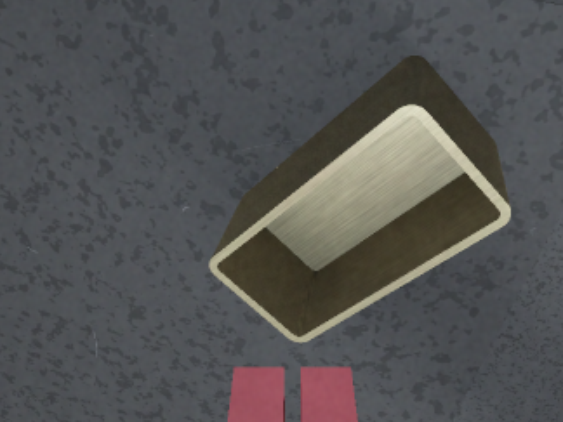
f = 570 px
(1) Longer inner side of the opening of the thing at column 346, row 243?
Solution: 6.8 centimetres
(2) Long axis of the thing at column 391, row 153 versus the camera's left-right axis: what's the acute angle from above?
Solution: 46 deg
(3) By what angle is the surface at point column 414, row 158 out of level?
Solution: 0 deg
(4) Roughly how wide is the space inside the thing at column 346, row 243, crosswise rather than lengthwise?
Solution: 3.3 centimetres
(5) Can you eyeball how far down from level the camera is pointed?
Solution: 56 deg
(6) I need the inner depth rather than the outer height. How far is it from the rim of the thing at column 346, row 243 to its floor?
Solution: 3.2 centimetres
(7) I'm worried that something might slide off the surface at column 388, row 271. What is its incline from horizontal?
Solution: 90 deg
